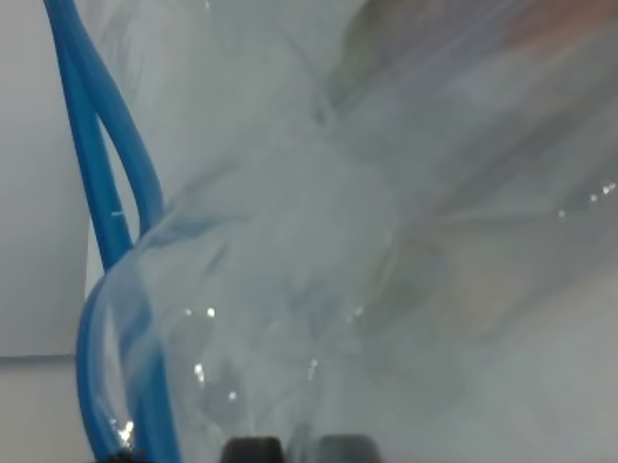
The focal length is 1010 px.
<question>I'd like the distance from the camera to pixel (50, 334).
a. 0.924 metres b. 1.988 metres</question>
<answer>a. 0.924 metres</answer>
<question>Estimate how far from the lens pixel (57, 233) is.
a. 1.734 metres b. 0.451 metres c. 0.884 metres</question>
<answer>c. 0.884 metres</answer>
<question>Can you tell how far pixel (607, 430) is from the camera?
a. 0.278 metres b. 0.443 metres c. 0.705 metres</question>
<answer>a. 0.278 metres</answer>
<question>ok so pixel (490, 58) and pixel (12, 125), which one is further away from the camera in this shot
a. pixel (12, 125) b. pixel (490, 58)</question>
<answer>a. pixel (12, 125)</answer>
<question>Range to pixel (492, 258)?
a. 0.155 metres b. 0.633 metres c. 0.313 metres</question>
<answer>c. 0.313 metres</answer>
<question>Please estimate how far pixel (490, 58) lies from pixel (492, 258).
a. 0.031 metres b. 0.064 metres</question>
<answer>b. 0.064 metres</answer>
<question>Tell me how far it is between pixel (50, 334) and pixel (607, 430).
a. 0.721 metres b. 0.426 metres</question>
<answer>a. 0.721 metres</answer>
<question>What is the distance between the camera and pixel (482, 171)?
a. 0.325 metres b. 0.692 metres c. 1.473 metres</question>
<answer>a. 0.325 metres</answer>
